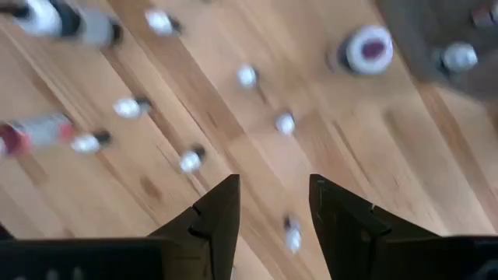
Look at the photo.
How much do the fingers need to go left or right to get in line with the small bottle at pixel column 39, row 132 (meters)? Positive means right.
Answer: -0.250
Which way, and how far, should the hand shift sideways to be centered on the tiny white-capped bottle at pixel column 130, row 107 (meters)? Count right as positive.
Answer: -0.142
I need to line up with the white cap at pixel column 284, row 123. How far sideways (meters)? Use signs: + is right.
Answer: +0.020
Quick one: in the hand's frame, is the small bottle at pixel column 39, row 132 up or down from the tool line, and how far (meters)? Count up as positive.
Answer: -0.032
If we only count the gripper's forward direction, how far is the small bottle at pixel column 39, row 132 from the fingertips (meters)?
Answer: 0.168
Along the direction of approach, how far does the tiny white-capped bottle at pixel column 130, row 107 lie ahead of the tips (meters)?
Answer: 0.167
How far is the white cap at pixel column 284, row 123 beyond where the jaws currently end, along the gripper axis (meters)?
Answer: 0.141
